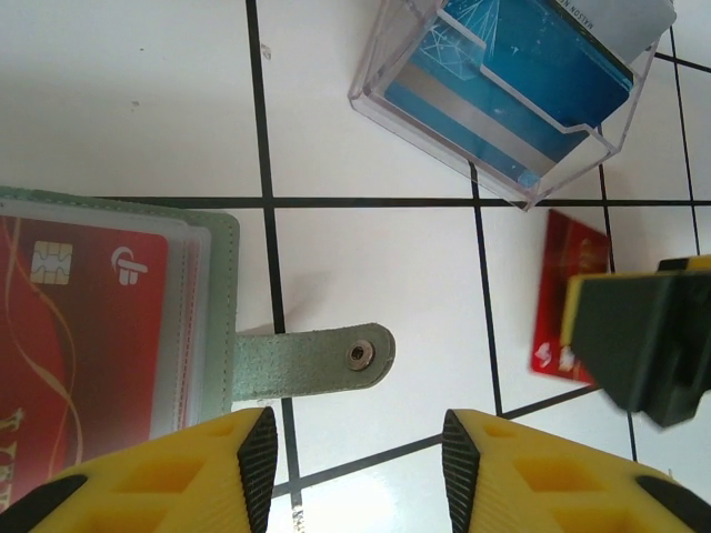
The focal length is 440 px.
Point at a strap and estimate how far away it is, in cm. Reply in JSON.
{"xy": [287, 365], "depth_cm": 14.9}
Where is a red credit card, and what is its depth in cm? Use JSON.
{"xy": [82, 288], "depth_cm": 11.6}
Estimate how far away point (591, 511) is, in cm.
5.7
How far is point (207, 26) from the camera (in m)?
0.151
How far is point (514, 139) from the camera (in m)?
0.184
